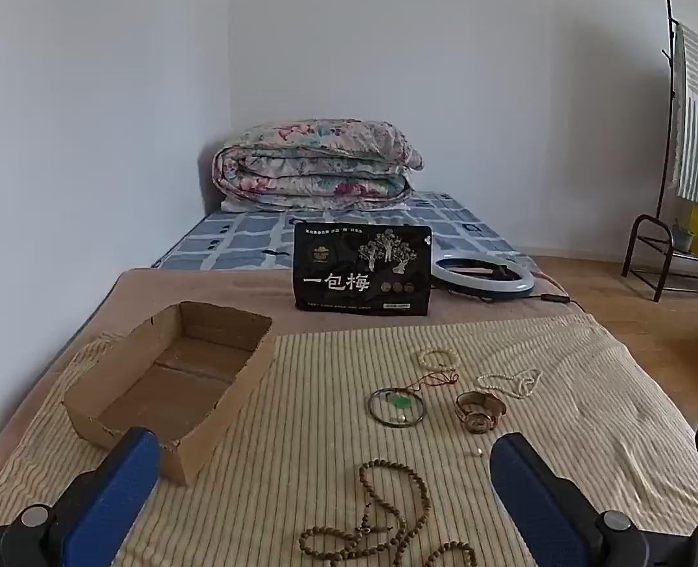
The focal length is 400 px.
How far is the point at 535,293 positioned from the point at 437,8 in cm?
154.8

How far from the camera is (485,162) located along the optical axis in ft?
6.158

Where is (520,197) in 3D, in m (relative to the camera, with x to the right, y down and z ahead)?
(0.907, -0.463, 1.950)

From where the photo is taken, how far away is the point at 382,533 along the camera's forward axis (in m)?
0.308

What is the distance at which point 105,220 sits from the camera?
706 millimetres

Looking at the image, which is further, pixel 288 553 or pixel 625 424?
pixel 625 424

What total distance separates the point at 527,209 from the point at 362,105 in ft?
3.308

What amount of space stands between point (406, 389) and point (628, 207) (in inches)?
89.95

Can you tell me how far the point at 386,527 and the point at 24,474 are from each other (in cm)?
40.3

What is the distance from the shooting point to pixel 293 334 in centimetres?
62.5

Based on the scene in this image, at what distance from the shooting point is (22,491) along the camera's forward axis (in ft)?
0.923

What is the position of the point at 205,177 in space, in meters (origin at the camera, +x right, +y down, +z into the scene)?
(-0.529, -0.404, 1.396)

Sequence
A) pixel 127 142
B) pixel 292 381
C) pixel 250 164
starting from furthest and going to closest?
pixel 250 164, pixel 127 142, pixel 292 381

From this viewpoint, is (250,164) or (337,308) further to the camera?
(250,164)

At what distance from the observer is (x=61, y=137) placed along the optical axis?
0.527m

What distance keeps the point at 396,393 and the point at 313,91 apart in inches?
63.33

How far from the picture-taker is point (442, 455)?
399mm

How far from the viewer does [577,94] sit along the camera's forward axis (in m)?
1.732

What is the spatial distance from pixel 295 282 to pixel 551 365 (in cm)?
44.3

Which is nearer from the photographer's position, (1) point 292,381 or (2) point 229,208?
(1) point 292,381

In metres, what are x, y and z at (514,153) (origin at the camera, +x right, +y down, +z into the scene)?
(0.849, -0.674, 1.860)

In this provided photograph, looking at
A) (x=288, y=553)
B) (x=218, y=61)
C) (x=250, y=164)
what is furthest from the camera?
(x=218, y=61)

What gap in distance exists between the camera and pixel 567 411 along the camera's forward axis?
45.8 cm
